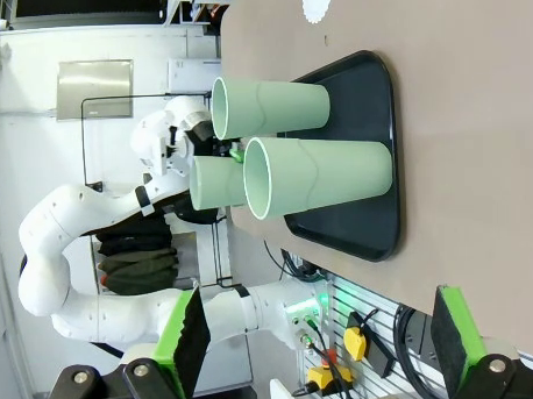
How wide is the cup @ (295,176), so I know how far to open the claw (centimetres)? Somewhere near 7.1 centimeters.
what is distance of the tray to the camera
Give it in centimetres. About 55.8 centimeters.
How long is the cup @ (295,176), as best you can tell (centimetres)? About 17.1 centimeters, I think.
